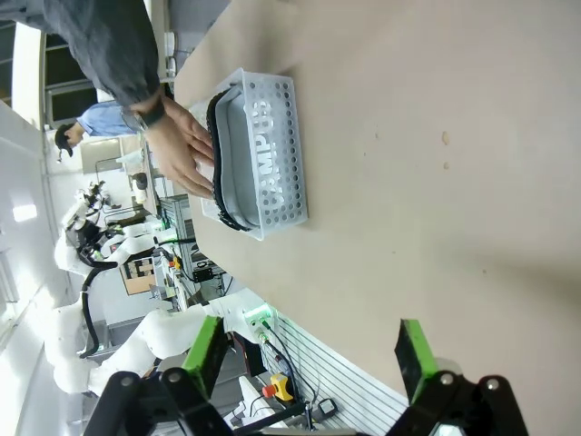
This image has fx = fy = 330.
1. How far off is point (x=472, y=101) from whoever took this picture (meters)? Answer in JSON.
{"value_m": 0.205}
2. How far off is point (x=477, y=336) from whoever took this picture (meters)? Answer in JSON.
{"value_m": 0.240}
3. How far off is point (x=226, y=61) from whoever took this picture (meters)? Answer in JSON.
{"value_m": 0.583}
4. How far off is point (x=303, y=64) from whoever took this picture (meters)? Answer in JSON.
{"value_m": 0.374}
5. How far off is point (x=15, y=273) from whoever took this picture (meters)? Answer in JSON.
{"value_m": 2.536}
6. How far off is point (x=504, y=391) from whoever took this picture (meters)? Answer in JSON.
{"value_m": 0.079}
